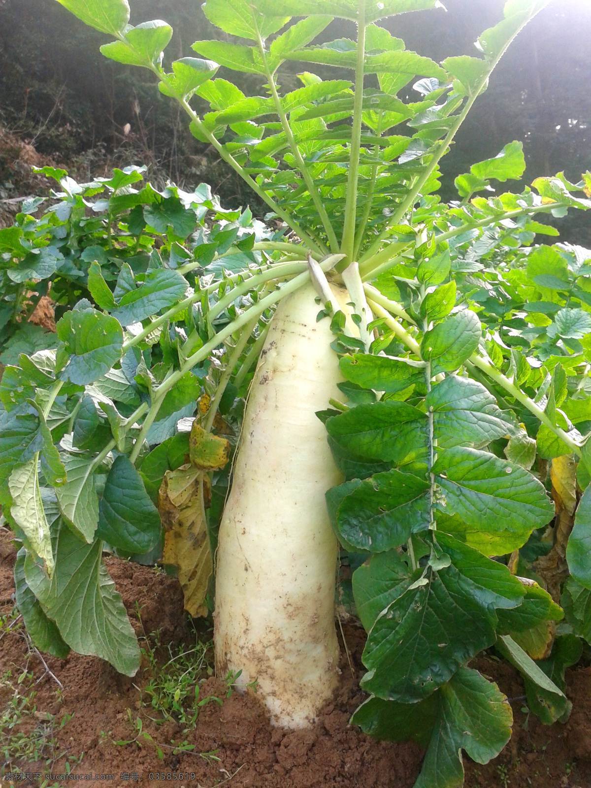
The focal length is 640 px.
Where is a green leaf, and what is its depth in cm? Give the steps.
Pixel: (86, 603)
Edges: (57, 537), (130, 675)
Apparent size = sqrt((130 - 57)^2 + (675 - 537)^2) = 156 px
Physical size: about 12.1 cm
Depth = focal length * physical size / apparent size = 640 * 12.1 / 156 = 49.6 cm
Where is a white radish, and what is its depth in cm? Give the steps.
Pixel: (283, 524)
Edges: (274, 723), (293, 294)
Apparent size = sqrt((293 - 274)^2 + (723 - 294)^2) = 429 px
Physical size: about 35.5 cm
Depth = focal length * physical size / apparent size = 640 * 35.5 / 429 = 53.0 cm
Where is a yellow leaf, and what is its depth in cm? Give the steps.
Pixel: (187, 533)
Edges: (180, 467), (196, 614)
Apparent size = sqrt((196 - 180)^2 + (614 - 467)^2) = 148 px
Physical size: about 12.9 cm
Depth = focal length * physical size / apparent size = 640 * 12.9 / 148 = 55.8 cm
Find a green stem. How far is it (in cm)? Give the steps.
Pixel: (441, 148)
Edges: (370, 254), (526, 20)
Apparent size = sqrt((526 - 370)^2 + (254 - 20)^2) = 281 px
Physical size: about 24.8 cm
Depth = focal length * physical size / apparent size = 640 * 24.8 / 281 = 56.5 cm
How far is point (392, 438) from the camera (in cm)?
43.6
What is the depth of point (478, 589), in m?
0.408
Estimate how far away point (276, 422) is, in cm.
53.9
